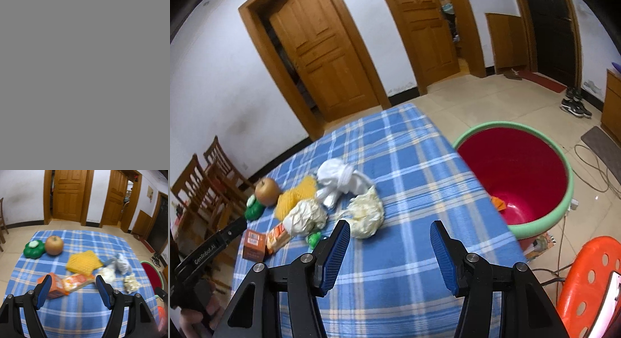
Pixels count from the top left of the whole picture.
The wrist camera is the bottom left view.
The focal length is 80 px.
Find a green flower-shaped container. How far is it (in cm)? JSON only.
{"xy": [34, 249], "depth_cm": 25.6}
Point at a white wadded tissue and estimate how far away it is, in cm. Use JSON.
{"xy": [123, 264], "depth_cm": 20.5}
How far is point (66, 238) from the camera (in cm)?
36.7
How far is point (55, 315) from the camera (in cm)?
14.3
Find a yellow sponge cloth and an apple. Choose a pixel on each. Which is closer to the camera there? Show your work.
Yellow sponge cloth: pixel (84, 263), depth: about 22.2 cm
Apple: pixel (54, 245), depth: about 24.8 cm
Comparison: 22.2 < 24.8
Answer: yellow sponge cloth
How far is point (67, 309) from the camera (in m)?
0.16
